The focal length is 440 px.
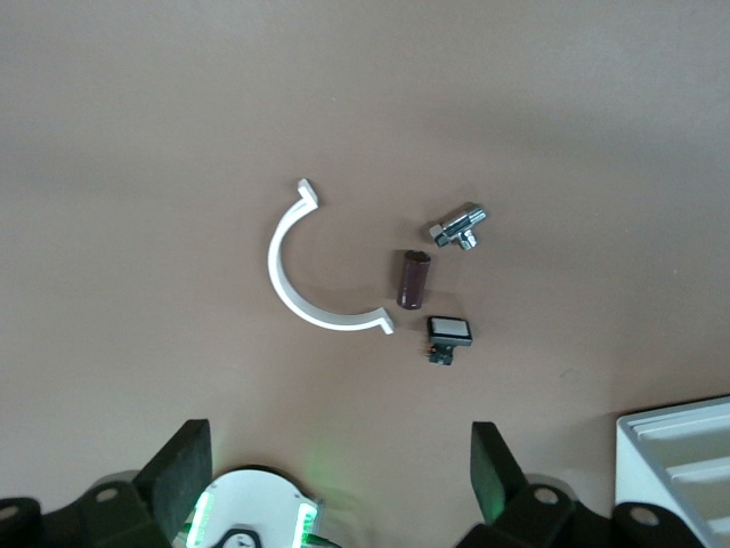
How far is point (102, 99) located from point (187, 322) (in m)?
0.255

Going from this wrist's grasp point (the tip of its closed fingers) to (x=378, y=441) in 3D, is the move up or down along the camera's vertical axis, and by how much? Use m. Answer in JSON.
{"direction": "down", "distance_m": 0.169}

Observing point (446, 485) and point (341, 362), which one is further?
point (446, 485)

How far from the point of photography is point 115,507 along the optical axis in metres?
0.103

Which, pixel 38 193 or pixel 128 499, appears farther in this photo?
pixel 38 193

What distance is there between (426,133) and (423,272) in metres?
0.143

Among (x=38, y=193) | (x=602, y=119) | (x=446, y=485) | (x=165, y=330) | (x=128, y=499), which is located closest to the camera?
(x=128, y=499)

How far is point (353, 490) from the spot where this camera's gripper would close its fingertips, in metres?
0.580

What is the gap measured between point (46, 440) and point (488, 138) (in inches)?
28.18

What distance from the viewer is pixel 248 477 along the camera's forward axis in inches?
25.15

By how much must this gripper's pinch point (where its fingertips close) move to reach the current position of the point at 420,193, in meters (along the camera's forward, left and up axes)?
(0.296, -0.064, 0.151)

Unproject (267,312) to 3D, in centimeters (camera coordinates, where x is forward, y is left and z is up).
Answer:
(52.9, 12.1, -4.0)

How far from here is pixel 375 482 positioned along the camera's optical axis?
2.200 feet

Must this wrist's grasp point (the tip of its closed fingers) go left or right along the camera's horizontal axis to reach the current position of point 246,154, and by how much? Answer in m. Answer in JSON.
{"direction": "left", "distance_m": 0.112}

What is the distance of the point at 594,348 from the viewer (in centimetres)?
55.4

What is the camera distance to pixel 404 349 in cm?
55.5

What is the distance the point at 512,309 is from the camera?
527mm

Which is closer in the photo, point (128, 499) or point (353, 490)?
point (128, 499)

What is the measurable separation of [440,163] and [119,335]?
1.430ft

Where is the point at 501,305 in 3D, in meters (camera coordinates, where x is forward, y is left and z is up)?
(0.524, -0.157, -0.031)

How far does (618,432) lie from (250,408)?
1.632ft

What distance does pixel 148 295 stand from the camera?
0.518 m

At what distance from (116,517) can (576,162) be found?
47.0cm

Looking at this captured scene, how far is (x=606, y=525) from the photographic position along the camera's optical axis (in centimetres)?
10.2

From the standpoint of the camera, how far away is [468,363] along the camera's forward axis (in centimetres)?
56.5

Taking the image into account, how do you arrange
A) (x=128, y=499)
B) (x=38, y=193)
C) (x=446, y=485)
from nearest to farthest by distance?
(x=128, y=499)
(x=38, y=193)
(x=446, y=485)

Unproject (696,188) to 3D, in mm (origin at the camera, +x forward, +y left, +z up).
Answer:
(458, -343, 94)
